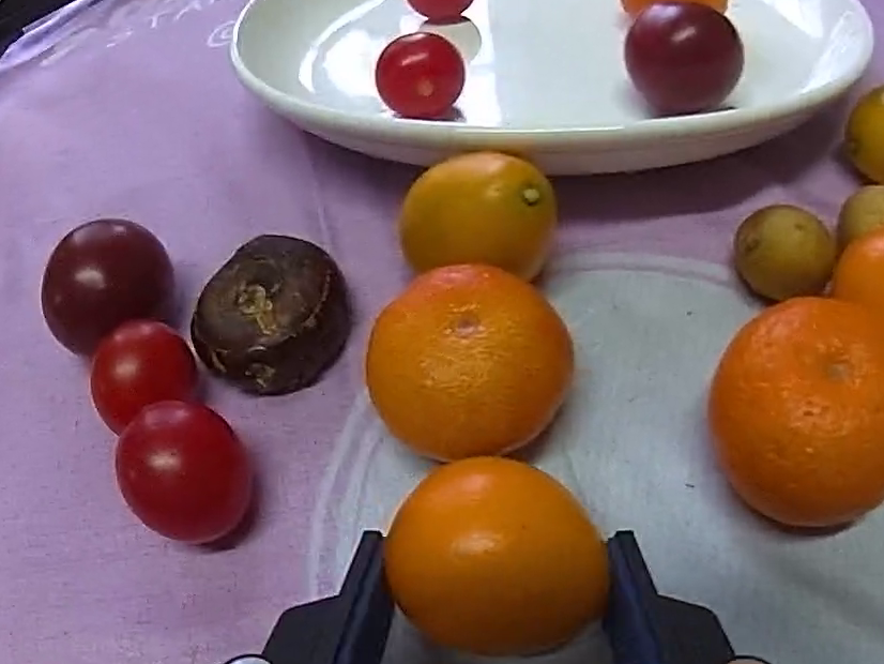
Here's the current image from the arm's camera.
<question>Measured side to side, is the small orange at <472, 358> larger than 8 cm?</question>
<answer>No.</answer>
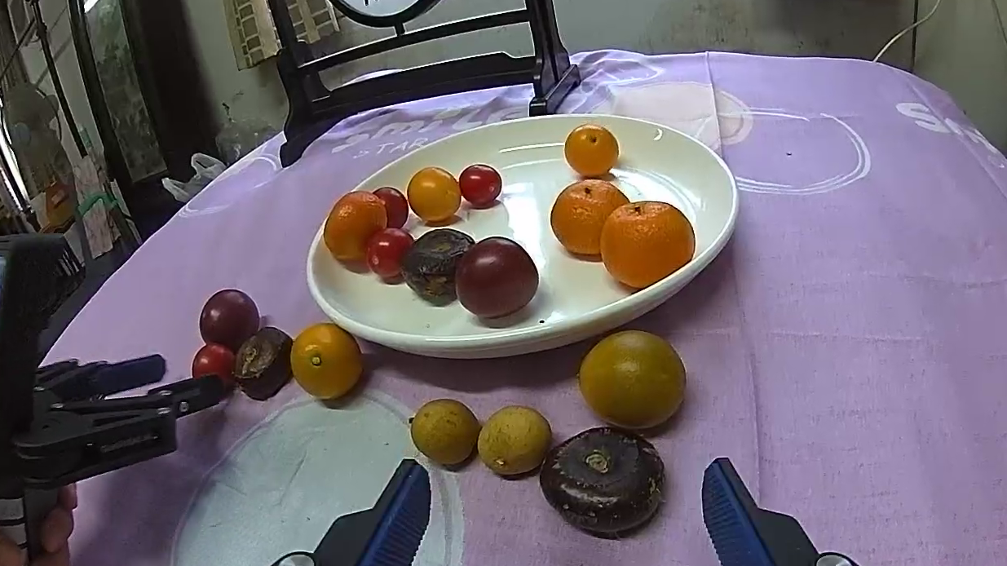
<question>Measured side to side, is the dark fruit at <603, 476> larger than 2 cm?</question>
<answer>Yes.</answer>
